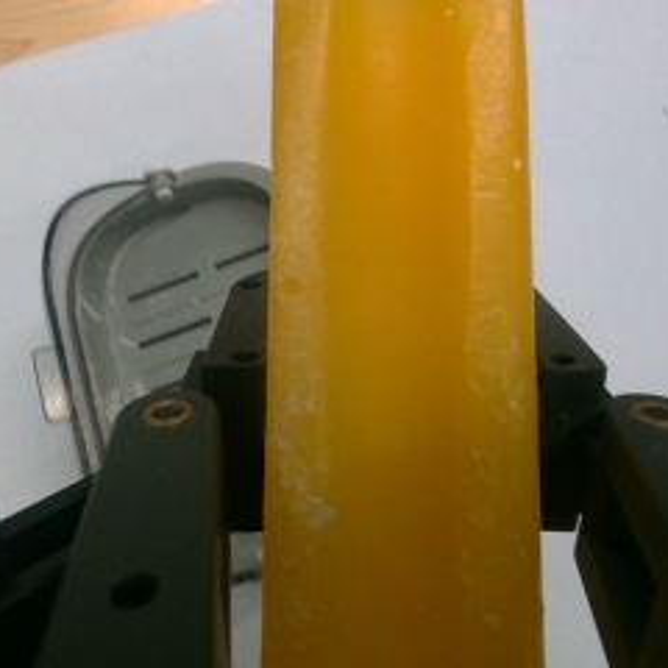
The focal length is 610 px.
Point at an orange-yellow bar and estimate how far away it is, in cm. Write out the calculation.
Pixel: (402, 494)
Edges: (271, 333), (533, 333)
Size in pixels = 533 - 271 = 262 px
True size ≈ 3.2 cm
Distance from the camera = focal length × true size / size in pixels = 610 × 3.2 / 262 = 7.5 cm
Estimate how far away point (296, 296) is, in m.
0.07
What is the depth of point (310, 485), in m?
0.07
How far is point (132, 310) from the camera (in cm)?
19.9
